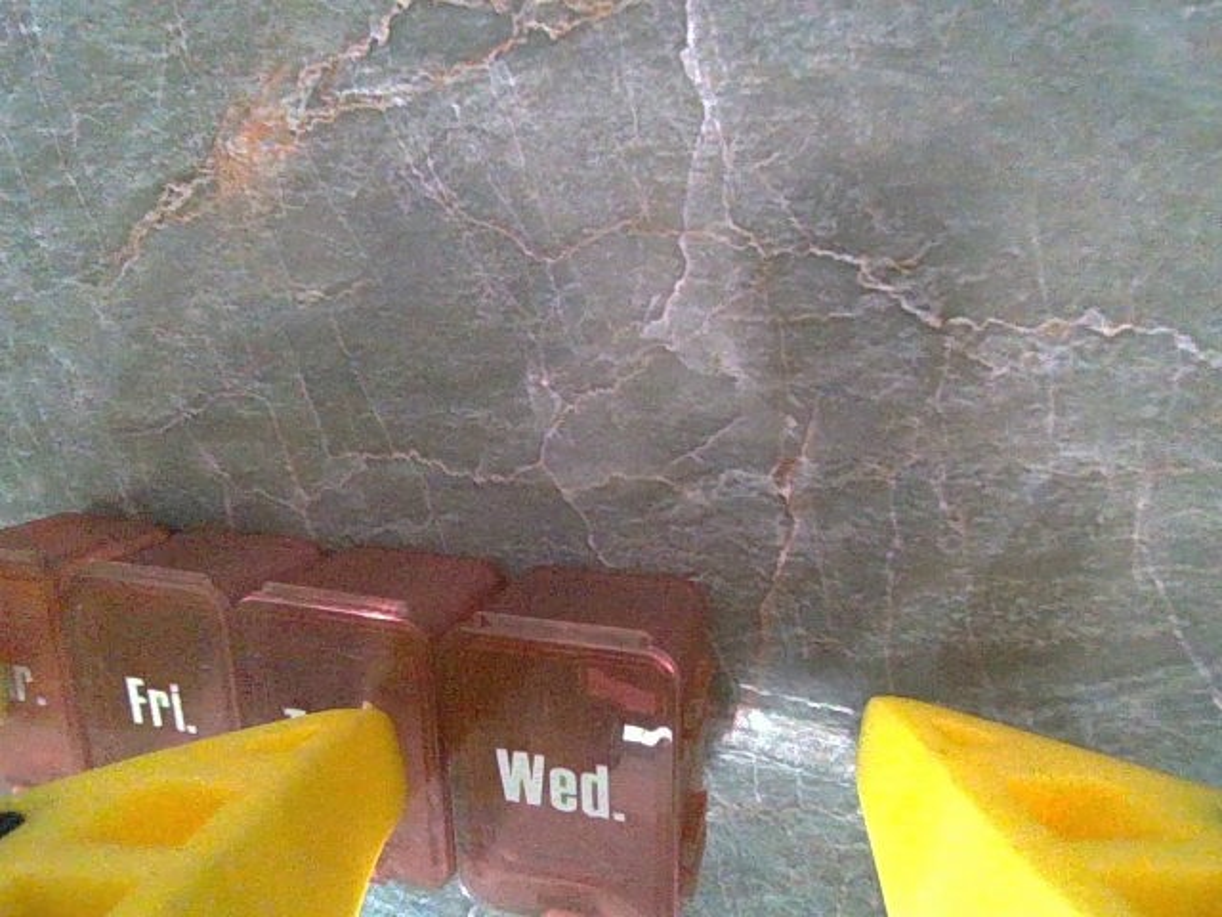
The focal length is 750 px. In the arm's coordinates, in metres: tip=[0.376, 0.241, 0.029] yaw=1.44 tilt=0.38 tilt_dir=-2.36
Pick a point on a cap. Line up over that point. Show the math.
Cap: pixel (575, 682)
Spot straight below the gripper: (621, 733)
Error right in the image ≈ -0.002 m
Error up in the image ≈ 0.012 m
Image right, in the arm's axes = (cos(yaw), sin(yaw)) = (cos(1.44), sin(1.44)) = (0.130, 0.991)
Image up, in the arm's axes = (-sin(yaw), cos(yaw)) = (-0.991, 0.130)
Move = error right · image right + error up · image up = -0.002 · (0.130, 0.991) + 0.012 · (-0.991, 0.130) = (-0.012, 0.000) m
Goal = tip + move = (0.376, 0.241) + (-0.012, 0.000) = (0.364, 0.241) m
Length of the move = √((-0.012)² + 0.000²) = 0.012 m
Lined up before the move (within 0.02 m)? 0.012 < 0.02, so yes
